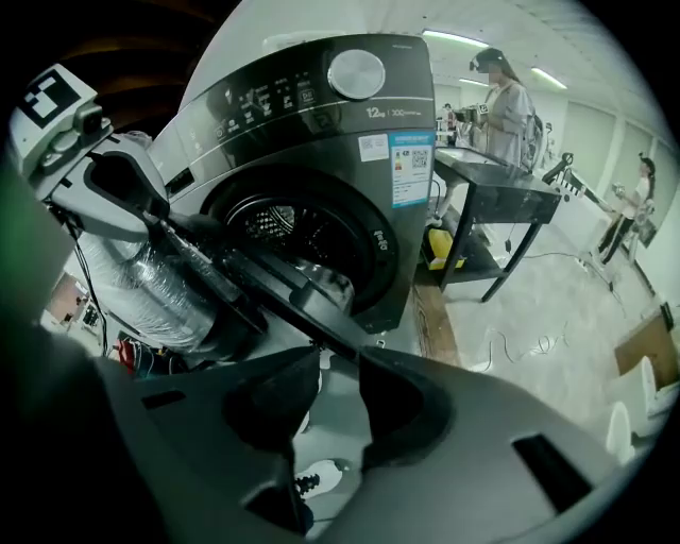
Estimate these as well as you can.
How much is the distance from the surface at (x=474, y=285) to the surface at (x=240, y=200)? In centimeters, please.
142.4 centimeters
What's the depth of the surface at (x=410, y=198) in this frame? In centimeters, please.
22.8 centimeters
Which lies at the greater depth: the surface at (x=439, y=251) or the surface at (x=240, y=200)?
The surface at (x=439, y=251)
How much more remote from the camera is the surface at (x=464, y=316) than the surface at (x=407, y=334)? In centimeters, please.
22.4 centimeters
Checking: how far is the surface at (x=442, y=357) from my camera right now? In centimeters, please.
55.1 centimeters
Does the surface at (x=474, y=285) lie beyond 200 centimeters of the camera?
Nope
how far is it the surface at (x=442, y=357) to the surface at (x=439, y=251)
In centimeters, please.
50.9 centimeters
